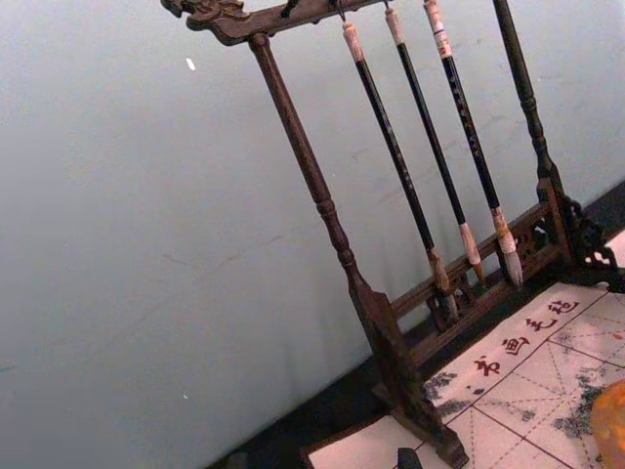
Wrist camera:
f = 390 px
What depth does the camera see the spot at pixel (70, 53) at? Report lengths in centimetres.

about 28.8 cm

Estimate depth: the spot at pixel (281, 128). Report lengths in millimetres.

about 352 mm

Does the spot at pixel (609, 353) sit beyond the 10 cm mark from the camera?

yes

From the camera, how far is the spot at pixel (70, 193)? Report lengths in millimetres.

about 303 mm

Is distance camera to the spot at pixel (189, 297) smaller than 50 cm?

yes

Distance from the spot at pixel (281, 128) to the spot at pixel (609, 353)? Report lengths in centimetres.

about 29.6 cm

